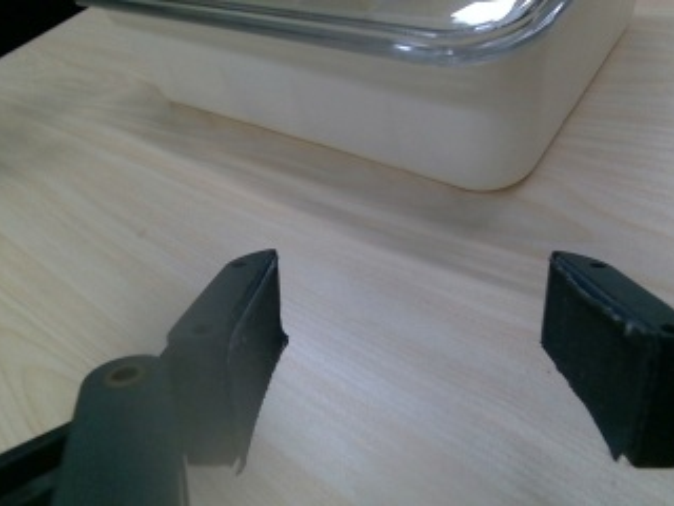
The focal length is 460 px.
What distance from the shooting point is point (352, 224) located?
0.710 ft

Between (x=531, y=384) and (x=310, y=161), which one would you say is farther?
(x=310, y=161)

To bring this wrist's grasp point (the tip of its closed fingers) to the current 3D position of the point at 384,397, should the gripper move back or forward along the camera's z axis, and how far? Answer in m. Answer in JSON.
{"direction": "forward", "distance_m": 0.048}

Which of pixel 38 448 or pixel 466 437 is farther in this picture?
pixel 466 437

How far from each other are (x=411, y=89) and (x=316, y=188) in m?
0.080

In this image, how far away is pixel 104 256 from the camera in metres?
0.251

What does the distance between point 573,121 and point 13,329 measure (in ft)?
0.969

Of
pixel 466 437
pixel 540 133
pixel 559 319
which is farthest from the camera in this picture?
pixel 540 133

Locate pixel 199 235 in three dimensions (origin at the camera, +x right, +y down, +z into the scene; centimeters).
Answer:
(-7.0, -0.9, 24.1)

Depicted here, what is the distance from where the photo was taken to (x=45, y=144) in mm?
355

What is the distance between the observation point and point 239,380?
76 mm

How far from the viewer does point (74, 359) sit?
21.0 cm

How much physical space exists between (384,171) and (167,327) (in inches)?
4.99

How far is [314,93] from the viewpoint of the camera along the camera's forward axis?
21.9 cm

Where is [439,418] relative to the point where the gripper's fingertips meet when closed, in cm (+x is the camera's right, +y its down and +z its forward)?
(1.7, 4.6, 3.8)

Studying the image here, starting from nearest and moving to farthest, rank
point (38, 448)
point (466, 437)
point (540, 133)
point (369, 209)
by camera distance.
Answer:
point (38, 448), point (466, 437), point (540, 133), point (369, 209)

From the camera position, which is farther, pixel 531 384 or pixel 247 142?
pixel 247 142

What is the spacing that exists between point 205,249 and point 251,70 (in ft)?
0.309

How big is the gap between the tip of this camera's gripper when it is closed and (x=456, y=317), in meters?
0.068

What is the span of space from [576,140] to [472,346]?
122 millimetres

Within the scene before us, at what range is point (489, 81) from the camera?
0.158 m

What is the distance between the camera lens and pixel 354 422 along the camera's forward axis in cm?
15.6

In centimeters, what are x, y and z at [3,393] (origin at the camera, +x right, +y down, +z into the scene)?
(-14.4, 6.1, 20.8)

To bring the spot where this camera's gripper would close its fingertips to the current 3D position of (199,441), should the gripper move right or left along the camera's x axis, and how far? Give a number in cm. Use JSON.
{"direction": "left", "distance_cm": 3.9}

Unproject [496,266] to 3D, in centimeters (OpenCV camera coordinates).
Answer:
(6.4, 0.6, 18.0)

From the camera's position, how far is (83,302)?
23.2 centimetres

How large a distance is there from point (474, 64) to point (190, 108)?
240 millimetres
